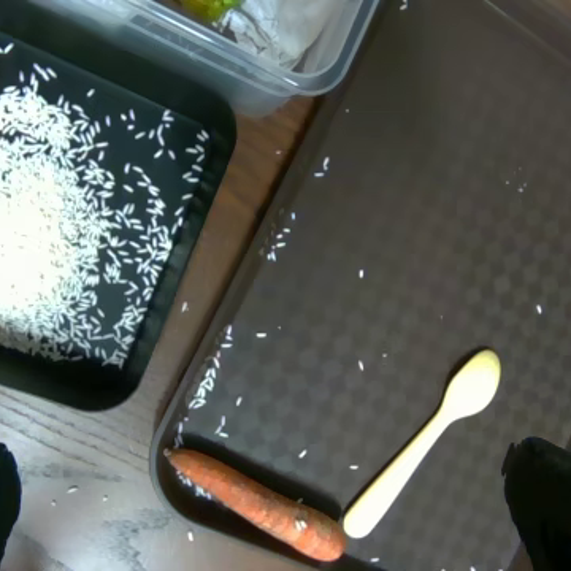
> Tell me the end-effector-frame translation to the orange carrot stick at pixel (294, 522).
A) 0.9 inches left, 8.1 inches down, 6.1 inches forward
B) 0.9 inches right, 8.1 inches down, 6.1 inches forward
C) 0.9 inches right, 8.1 inches up, 6.1 inches forward
D) 0.9 inches left, 8.1 inches up, 6.1 inches forward
B
